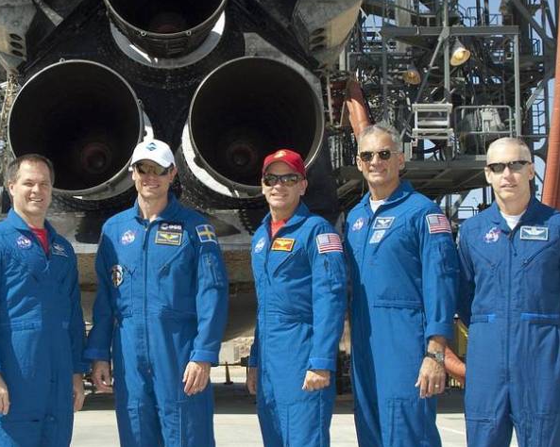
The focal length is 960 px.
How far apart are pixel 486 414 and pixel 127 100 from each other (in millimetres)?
5138

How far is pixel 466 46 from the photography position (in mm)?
23902

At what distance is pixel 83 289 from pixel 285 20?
3876mm

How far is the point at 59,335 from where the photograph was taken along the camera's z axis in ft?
12.2

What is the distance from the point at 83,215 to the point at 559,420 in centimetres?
612

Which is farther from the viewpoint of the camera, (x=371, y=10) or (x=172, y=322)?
(x=371, y=10)

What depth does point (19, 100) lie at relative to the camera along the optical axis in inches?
303

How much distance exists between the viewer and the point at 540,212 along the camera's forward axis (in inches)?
147

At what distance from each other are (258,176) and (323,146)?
25.4 inches

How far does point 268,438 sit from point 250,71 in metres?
4.55

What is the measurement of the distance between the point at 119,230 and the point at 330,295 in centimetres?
95

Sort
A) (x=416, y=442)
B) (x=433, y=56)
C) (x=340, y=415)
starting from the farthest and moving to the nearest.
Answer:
(x=433, y=56) > (x=340, y=415) > (x=416, y=442)

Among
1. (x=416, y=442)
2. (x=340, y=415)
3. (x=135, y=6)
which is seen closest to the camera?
(x=416, y=442)

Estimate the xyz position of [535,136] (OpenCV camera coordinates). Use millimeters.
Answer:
(5850, -1993, 22431)

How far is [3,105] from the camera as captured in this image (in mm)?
11960

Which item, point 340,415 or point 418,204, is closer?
point 418,204

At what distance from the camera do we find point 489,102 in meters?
25.2

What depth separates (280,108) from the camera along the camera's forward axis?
27.4 ft

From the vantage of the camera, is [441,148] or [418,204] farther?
[441,148]

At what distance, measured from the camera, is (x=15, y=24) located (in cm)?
859

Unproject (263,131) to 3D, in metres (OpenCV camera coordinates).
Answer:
(-0.15, -0.83, 8.64)

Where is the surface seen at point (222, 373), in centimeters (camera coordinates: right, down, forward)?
(-219, 573, 3616)

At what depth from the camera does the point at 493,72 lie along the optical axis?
971 inches
